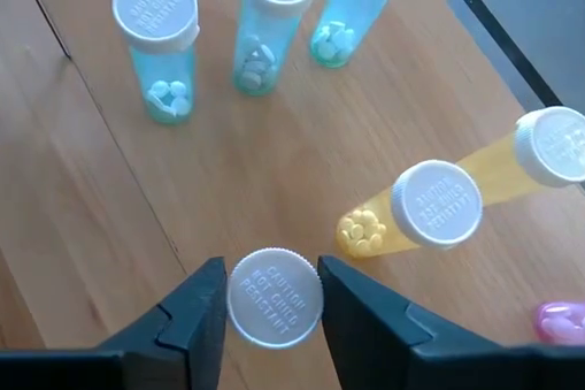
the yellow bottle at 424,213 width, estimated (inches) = 0.8
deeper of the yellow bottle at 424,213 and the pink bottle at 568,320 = pink bottle
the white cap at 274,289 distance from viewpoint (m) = 0.101
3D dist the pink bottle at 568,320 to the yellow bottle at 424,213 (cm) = 11.3
